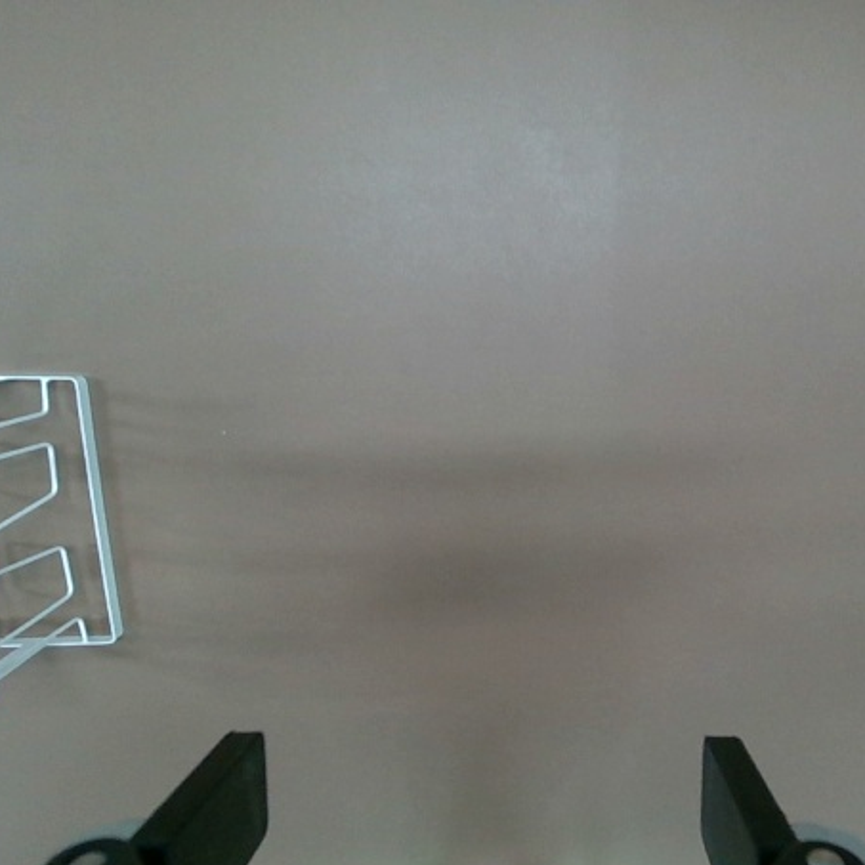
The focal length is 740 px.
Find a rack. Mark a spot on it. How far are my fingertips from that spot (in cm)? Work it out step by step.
Where the fingertips would meet: pixel (488, 746), depth ≈ 16.4 cm
Rack: pixel (33, 516), depth ≈ 60.7 cm
Forward = object depth - fingertip depth = 60.7 - 16.4 = 44.3 cm
Right of the fingertips ≈ -40.5 cm
Down from the fingertips ≈ -2.1 cm
Straight-line distance = √(forward² + right² + down²) = √(44.3² + (-40.5)² + (-2.1)²) = 60.1 cm
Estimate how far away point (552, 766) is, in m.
0.681
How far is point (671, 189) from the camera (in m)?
0.564
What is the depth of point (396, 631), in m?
0.644
